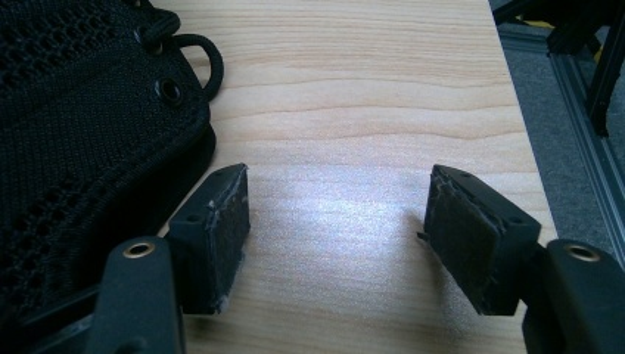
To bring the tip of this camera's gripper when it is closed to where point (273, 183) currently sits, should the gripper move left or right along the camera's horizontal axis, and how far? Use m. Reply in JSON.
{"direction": "left", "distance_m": 0.023}

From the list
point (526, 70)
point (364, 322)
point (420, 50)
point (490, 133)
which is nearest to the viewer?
point (364, 322)

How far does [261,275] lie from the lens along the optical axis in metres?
0.103

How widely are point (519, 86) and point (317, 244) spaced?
1.152 m

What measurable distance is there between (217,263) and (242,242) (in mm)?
31

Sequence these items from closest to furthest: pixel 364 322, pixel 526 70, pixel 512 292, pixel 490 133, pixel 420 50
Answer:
pixel 512 292 → pixel 364 322 → pixel 490 133 → pixel 420 50 → pixel 526 70

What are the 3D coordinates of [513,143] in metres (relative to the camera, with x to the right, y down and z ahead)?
(0.082, -0.013, 0.129)

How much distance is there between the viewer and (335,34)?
0.159 m

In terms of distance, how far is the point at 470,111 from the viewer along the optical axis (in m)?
0.137

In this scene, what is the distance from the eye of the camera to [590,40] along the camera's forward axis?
1058mm

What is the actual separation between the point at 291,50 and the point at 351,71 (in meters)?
0.031

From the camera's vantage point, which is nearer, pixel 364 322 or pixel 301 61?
pixel 364 322

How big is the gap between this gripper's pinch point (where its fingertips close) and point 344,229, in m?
0.012

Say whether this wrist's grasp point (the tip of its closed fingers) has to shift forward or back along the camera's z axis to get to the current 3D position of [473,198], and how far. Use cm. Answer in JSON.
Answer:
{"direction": "back", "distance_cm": 3.8}

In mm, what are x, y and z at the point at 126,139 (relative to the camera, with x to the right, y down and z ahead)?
(-52, -10, 89)

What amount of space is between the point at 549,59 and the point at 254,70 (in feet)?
4.184

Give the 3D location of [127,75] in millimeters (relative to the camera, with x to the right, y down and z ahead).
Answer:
(-53, -29, 92)

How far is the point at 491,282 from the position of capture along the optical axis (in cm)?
6.8

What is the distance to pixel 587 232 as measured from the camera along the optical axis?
2.552ft

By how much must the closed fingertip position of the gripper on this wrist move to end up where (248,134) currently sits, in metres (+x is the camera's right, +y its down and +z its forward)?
(-0.034, -0.023, 0.017)

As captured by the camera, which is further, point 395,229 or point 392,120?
point 392,120

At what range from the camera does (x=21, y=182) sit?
70mm

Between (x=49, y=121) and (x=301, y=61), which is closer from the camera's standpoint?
(x=49, y=121)

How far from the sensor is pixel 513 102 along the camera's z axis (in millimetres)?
140

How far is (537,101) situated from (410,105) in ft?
3.535

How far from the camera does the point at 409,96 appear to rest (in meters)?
0.140

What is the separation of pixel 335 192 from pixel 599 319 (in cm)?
7.9
